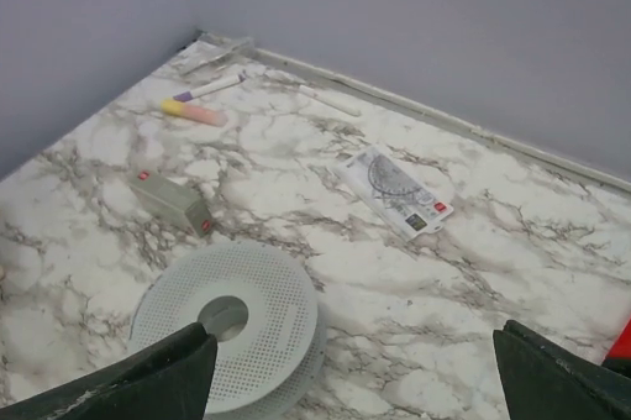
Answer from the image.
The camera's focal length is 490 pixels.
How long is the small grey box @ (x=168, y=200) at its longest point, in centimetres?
12.2 cm
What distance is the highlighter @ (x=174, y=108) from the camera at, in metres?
0.792 m
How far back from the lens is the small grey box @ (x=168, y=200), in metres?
0.617 m
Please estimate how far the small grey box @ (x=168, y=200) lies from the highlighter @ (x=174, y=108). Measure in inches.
10.2 in
